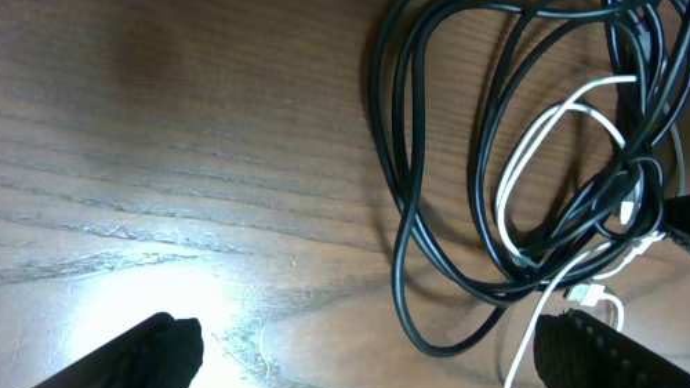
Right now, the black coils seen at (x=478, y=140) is 134 mm from the gripper tips.
